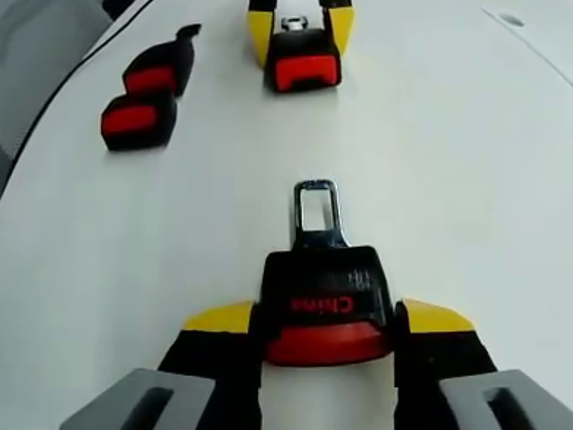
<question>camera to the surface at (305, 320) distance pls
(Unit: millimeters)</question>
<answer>around 106 mm</answer>
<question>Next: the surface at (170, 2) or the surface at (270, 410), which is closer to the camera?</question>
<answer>the surface at (270, 410)</answer>
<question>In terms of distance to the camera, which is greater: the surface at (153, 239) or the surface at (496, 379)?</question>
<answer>the surface at (153, 239)</answer>
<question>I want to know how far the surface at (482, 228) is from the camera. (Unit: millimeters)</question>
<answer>around 148 mm</answer>
